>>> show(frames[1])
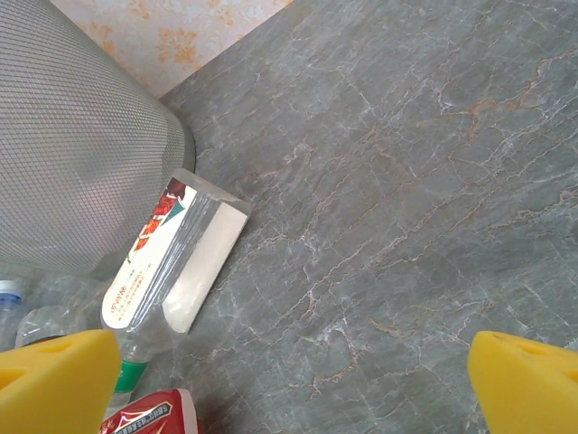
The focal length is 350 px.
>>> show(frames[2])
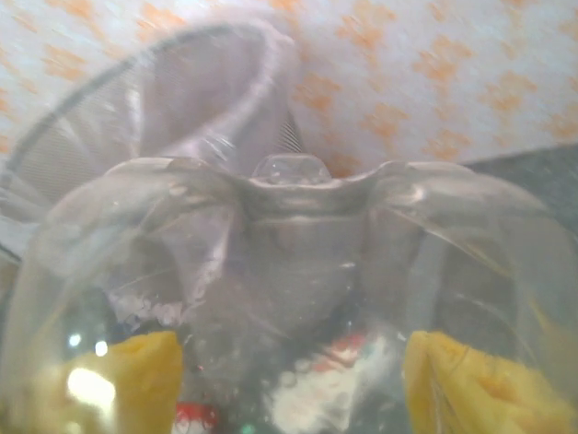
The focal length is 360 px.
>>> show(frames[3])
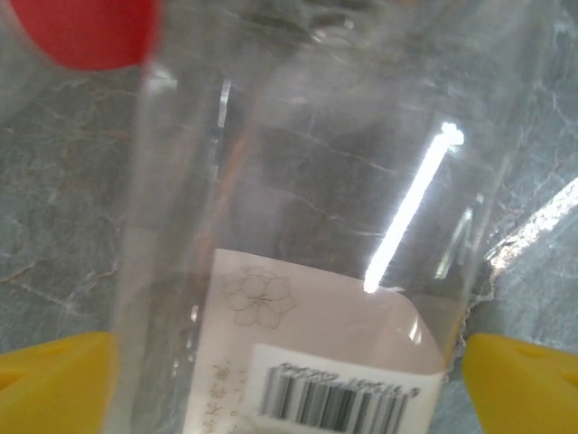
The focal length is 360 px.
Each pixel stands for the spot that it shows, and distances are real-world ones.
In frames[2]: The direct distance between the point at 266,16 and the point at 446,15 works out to 7.2 inches.
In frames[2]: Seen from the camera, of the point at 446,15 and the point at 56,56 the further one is the point at 56,56.
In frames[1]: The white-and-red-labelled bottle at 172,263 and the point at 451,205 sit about 7.8 inches from each other.
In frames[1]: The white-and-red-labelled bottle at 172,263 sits 10.1 inches from the camera.
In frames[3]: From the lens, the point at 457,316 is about 4.3 inches away.
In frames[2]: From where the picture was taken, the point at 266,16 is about 14.7 inches away.
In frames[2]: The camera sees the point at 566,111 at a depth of 16.7 inches.
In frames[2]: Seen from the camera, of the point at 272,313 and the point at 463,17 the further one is the point at 463,17.
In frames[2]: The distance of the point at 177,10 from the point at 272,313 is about 14.1 inches.
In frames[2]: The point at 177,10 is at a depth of 14.8 inches.
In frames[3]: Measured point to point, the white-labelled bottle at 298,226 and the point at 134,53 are 2.6 inches apart.
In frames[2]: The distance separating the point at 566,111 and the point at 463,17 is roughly 7.3 inches.
